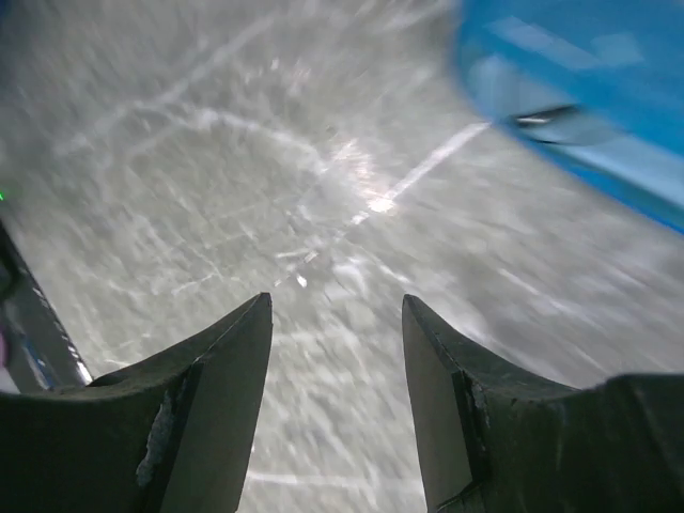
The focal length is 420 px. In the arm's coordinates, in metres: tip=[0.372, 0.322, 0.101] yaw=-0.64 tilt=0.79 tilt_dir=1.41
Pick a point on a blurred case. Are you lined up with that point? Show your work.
Blurred case: pixel (599, 86)
Going straight down, the gripper lands at: (412, 259)
Offset right in the picture: about 0.081 m
Offset up in the picture: about 0.083 m
Picture right, in the arm's axes = (cos(yaw), sin(yaw)) = (cos(-0.64), sin(-0.64)) = (0.802, -0.597)
Picture up, in the arm's axes = (-sin(yaw), cos(yaw)) = (0.597, 0.802)
Move = offset right * picture right + offset up * picture up = 0.081 * (0.802, -0.597) + 0.083 * (0.597, 0.802) = (0.115, 0.018) m
New position = tip + move = (0.372, 0.322) + (0.115, 0.018) = (0.487, 0.340) m
Length of the move = sqrt(0.115^2 + 0.018^2) = 0.116 m
Lined up (within 0.02 m)? 0.116 >= 0.02, so no
